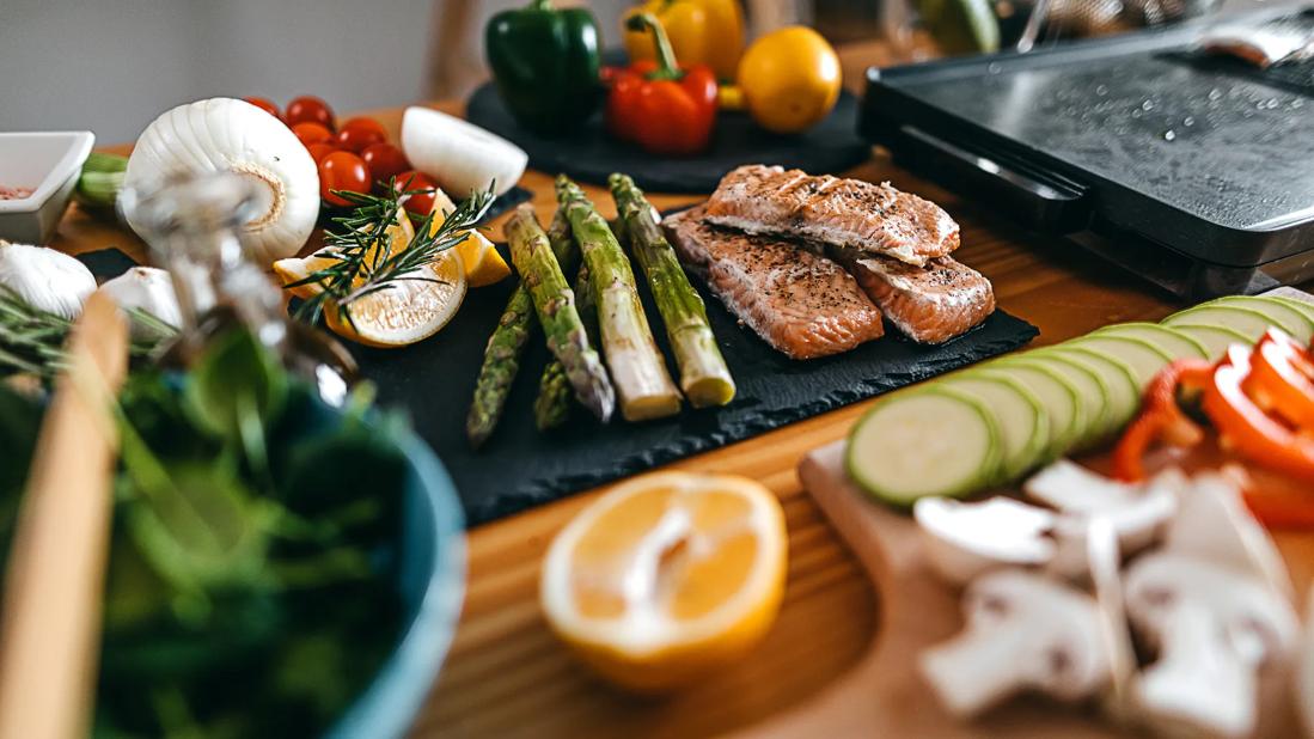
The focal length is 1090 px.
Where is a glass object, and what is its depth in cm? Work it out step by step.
Pixel: (227, 279)
Opposite edges: (151, 189), (332, 403)
Apparent size = sqrt((332 - 151)^2 + (403 - 189)^2) = 280 px
True size: about 9.6 cm
Distance = focal length * true size / apparent size = 1090 * 9.6 / 280 = 37.4 cm
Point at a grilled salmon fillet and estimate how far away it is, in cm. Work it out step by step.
Pixel: (833, 212)
Opposite edges: (713, 194), (957, 236)
Apparent size = sqrt((957 - 713)^2 + (236 - 194)^2) = 248 px
True size: about 12.7 cm
Distance = focal length * true size / apparent size = 1090 * 12.7 / 248 = 55.8 cm
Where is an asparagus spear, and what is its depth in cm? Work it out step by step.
Pixel: (621, 315)
Opposite edges: (562, 175), (658, 417)
Apparent size = sqrt((658 - 562)^2 + (417 - 175)^2) = 260 px
True size: about 12.0 cm
Distance = focal length * true size / apparent size = 1090 * 12.0 / 260 = 50.3 cm
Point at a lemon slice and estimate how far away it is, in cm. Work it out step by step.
Pixel: (667, 578)
Opposite edges: (552, 628), (783, 525)
Apparent size = sqrt((783 - 552)^2 + (628 - 525)^2) = 253 px
True size: about 7.9 cm
Distance = focal length * true size / apparent size = 1090 * 7.9 / 253 = 34.0 cm
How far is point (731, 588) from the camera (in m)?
0.335
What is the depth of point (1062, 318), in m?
0.562
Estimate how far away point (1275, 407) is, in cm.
42.6
